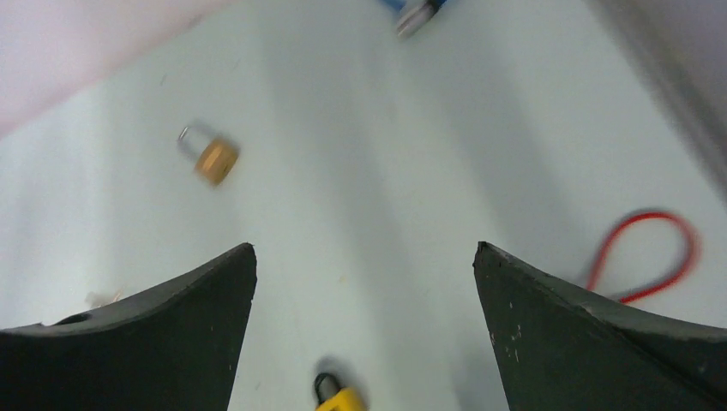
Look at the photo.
Are the gripper fingertips closer than 120 mm to the padlock seen at (332,393)? (Y/N)
N
